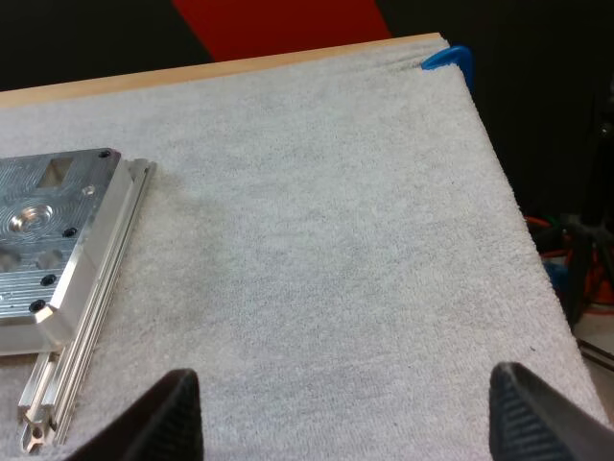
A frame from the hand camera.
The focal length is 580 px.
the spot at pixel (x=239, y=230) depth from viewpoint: 49.0 cm
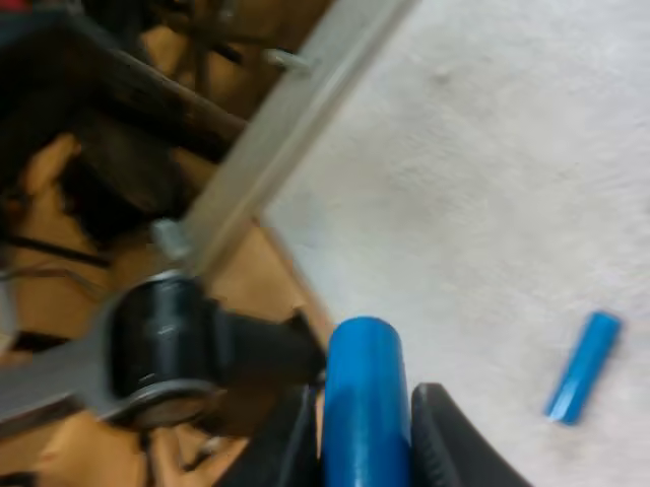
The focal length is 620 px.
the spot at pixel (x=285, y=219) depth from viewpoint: 58.0 cm
